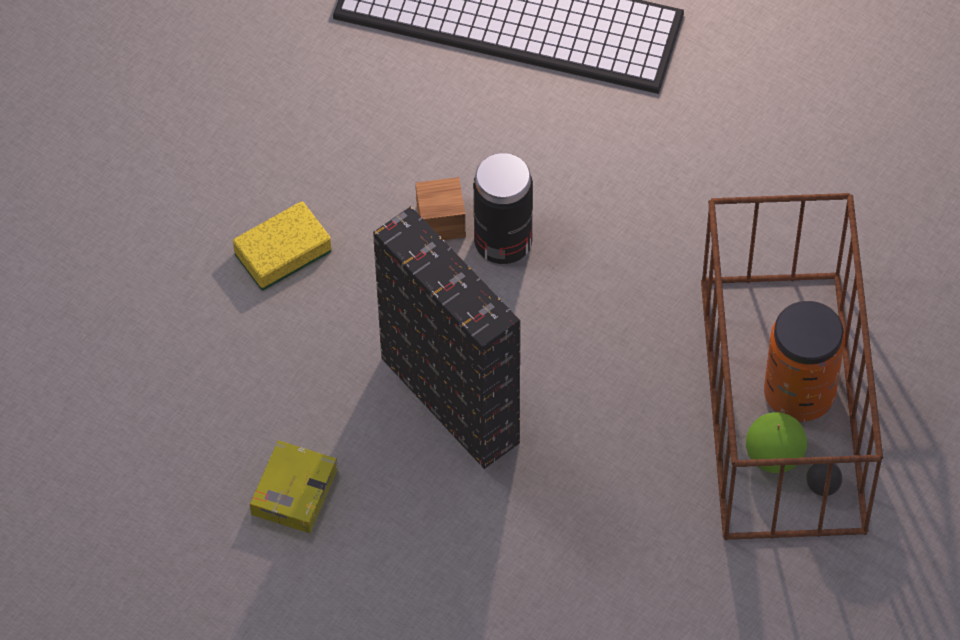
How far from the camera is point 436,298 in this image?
3801 mm

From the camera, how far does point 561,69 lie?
4304 millimetres

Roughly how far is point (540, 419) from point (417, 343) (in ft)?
0.659

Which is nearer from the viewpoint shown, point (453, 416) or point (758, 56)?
point (453, 416)

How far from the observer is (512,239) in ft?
13.487

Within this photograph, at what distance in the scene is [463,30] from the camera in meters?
4.325

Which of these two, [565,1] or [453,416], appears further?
[565,1]

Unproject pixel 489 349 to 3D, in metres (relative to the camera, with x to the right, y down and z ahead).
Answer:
(0.011, 0.033, 3.785)

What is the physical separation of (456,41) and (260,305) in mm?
454

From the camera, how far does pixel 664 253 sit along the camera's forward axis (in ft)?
13.680

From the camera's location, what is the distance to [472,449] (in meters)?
4.008

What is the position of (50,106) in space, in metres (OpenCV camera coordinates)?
(-0.547, -0.272, 4.290)

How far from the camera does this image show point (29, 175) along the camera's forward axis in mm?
4236

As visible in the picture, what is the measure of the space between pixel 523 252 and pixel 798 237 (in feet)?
1.125

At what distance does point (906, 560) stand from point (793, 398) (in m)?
0.233

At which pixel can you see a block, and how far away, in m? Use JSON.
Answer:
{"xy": [442, 207], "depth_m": 4.142}

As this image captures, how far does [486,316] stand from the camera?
378.8cm
